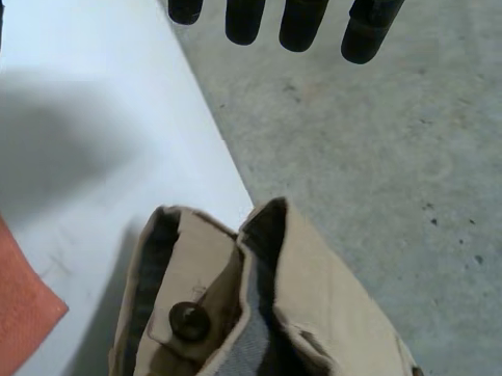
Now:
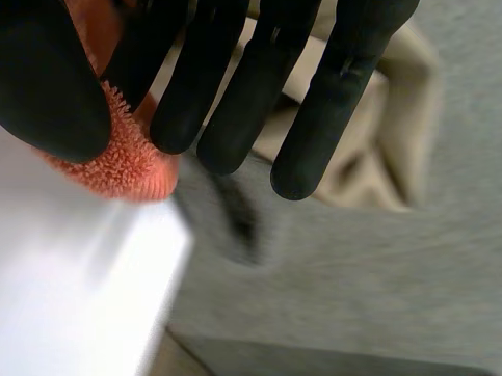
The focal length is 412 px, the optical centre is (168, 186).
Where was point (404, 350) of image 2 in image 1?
out of view
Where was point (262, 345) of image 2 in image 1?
out of view
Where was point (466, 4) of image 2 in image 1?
[492, 284]
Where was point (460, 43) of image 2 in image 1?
[488, 317]
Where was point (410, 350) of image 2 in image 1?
out of view
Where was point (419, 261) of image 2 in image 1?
out of view
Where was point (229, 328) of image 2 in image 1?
out of view
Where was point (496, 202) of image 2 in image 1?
out of view
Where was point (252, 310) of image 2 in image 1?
out of view
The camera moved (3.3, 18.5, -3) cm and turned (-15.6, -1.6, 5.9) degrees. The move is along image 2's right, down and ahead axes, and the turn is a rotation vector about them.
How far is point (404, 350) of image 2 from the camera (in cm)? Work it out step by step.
Match in image 1: out of view, so can't triangulate
Depth ≈ 101.0 cm
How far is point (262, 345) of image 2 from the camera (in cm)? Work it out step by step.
Match in image 1: out of view, so can't triangulate
Depth ≈ 119.1 cm
